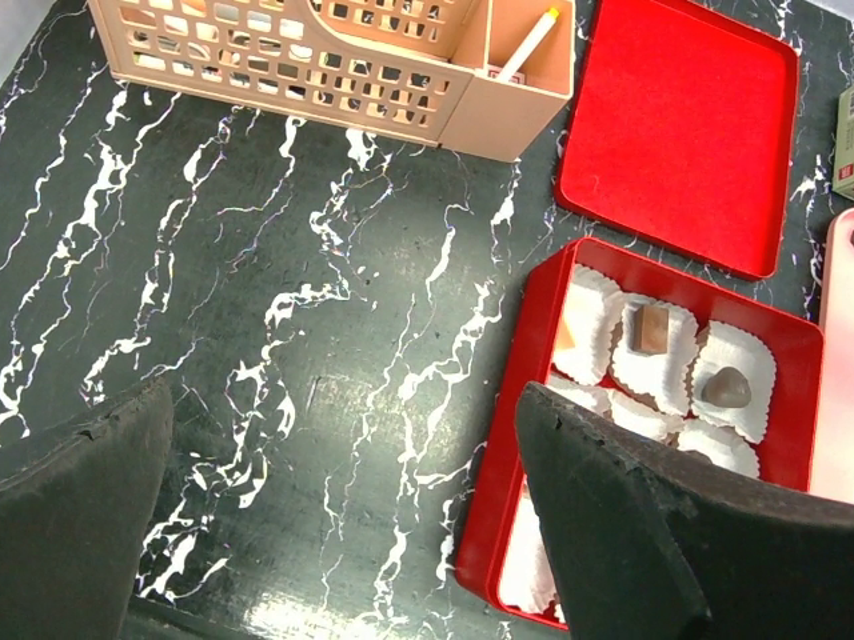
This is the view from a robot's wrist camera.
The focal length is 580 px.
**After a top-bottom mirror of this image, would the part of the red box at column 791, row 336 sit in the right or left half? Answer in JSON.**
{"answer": "right"}

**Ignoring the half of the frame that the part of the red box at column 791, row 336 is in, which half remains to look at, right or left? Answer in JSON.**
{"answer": "left"}

